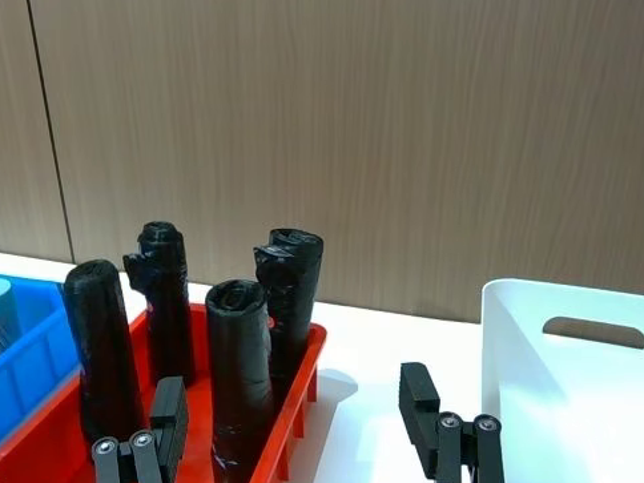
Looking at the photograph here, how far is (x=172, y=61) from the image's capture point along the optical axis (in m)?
0.584

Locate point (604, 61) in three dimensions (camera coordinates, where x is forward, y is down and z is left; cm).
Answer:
(48.6, -16.3, -25.5)

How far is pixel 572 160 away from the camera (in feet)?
1.722

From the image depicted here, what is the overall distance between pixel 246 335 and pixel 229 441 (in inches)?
3.49

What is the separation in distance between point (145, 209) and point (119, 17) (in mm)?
234

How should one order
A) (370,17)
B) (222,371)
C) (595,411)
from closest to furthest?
(222,371) < (595,411) < (370,17)

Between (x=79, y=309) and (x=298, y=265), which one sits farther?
(x=298, y=265)

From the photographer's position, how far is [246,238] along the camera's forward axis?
64.7cm

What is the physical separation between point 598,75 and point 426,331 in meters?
0.309

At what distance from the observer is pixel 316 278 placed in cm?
43.1

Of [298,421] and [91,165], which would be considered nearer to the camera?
[298,421]

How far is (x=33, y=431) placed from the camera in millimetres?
347

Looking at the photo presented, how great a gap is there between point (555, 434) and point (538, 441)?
1.8cm

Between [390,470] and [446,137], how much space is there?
1.051 feet

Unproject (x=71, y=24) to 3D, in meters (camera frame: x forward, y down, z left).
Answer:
(0.594, -0.260, 0.300)

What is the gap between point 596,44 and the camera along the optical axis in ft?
1.580

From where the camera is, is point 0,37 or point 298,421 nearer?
point 298,421

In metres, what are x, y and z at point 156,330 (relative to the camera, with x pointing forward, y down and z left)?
(0.462, 0.080, 0.148)

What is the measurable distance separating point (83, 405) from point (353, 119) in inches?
14.78

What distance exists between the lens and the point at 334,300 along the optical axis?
0.652 m

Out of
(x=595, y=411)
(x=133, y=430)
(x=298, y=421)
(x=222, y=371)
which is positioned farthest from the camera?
(x=595, y=411)

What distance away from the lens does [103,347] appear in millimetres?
364

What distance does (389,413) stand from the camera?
0.480 m
